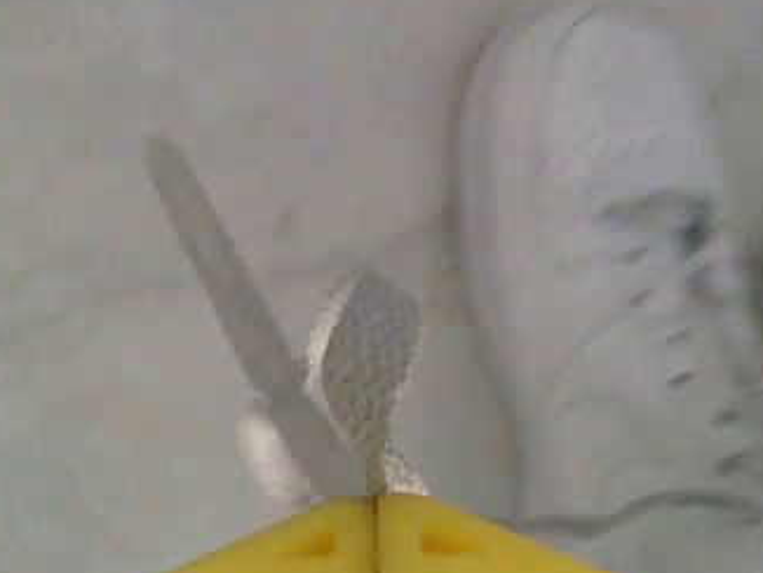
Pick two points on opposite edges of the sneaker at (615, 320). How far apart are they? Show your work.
Actual size: about 8.2 cm
Edge pixels: (489, 347), (746, 293)
Size in the image = sqrt((746 - 489)^2 + (347 - 293)^2) = 263 px
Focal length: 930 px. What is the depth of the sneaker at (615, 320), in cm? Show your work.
Depth = focal length * actual size / size in the image = 930 * 8.2 / 263 = 29.0 cm
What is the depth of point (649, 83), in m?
0.302
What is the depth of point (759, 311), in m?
0.369
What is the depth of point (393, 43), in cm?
33.9
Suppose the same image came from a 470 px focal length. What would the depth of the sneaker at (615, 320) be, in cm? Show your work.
Depth = focal length * actual size / size in the image = 470 * 8.2 / 263 = 14.7 cm
